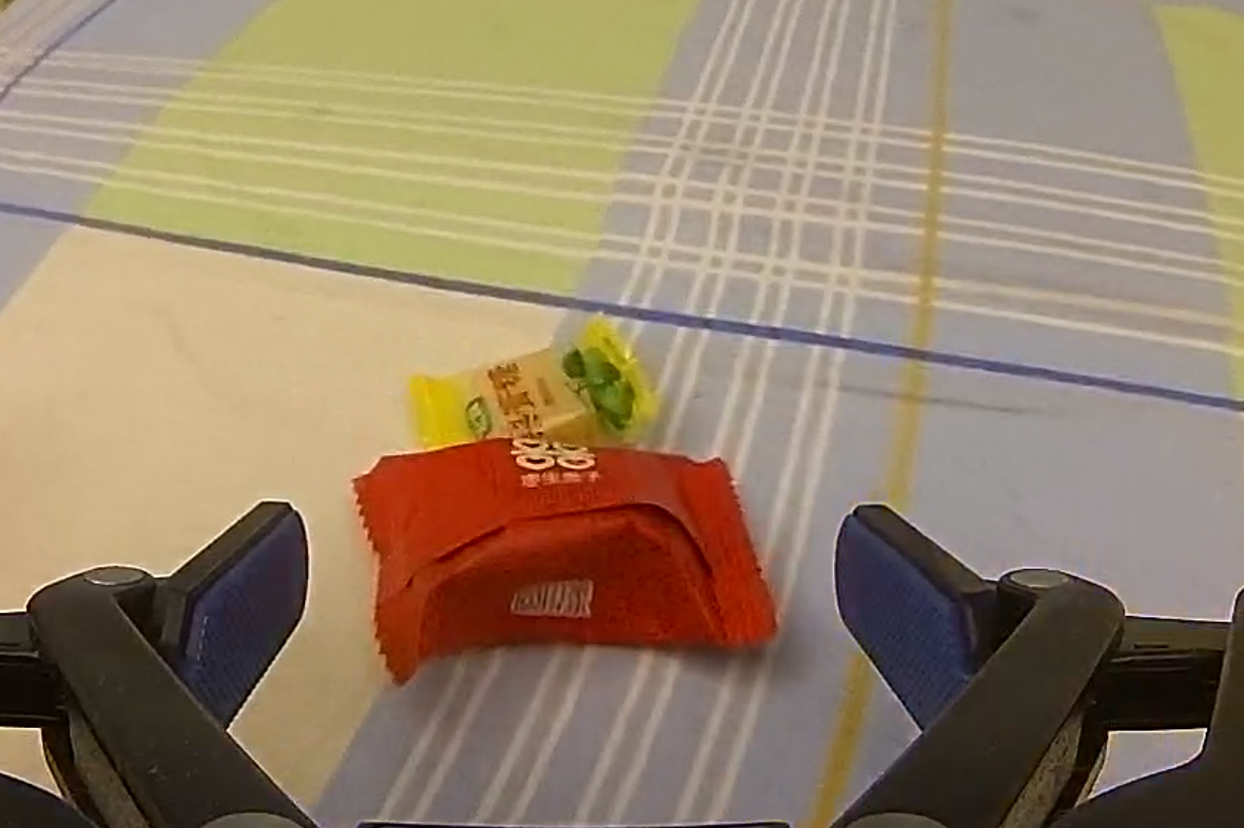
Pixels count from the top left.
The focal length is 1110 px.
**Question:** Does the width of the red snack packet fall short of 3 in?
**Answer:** yes

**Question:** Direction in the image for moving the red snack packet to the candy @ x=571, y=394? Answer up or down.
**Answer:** up

